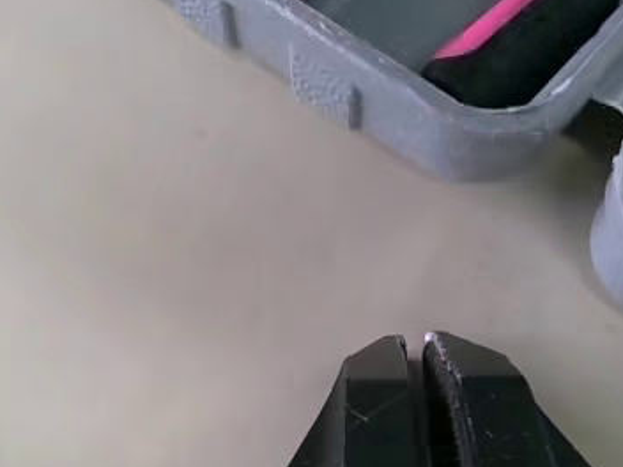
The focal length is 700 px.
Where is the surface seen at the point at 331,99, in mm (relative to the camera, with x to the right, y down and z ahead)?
(3, -20, 110)

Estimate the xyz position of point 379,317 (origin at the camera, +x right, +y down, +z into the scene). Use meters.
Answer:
(0.011, 0.013, 0.108)

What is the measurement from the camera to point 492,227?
0.377ft

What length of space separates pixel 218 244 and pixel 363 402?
0.05 m

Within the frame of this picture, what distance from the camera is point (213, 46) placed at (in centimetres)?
12.9

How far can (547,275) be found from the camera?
11.1 cm

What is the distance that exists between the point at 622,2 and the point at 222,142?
0.07 metres

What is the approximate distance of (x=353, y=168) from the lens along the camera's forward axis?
119 mm

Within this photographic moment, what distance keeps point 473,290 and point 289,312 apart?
29mm

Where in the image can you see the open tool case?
[314,80]

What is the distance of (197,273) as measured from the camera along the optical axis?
0.11 metres

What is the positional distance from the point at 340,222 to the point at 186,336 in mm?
30

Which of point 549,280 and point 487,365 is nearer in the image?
point 487,365

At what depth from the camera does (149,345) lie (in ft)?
0.35

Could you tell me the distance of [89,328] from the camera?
0.358ft

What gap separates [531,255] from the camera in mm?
112

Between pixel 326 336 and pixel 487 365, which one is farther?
pixel 326 336
